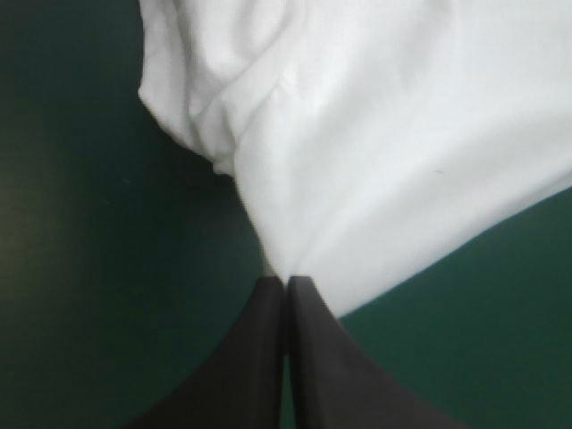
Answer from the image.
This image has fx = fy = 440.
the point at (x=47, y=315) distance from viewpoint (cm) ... 20.9
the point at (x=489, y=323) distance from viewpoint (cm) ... 25.6
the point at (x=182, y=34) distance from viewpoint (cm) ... 19.0
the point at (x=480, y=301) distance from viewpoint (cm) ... 25.2
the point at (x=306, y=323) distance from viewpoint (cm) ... 9.0
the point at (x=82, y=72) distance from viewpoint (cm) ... 19.5
